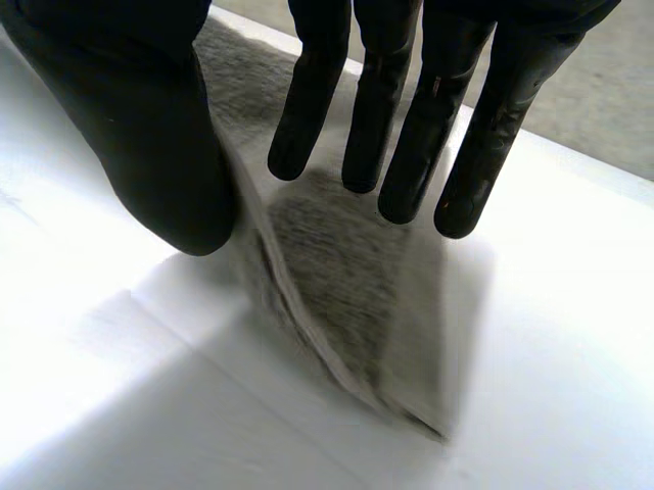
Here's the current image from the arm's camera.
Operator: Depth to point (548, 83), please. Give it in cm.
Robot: Around 49.4cm.
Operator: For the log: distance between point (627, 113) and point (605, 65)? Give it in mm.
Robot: Around 62mm.
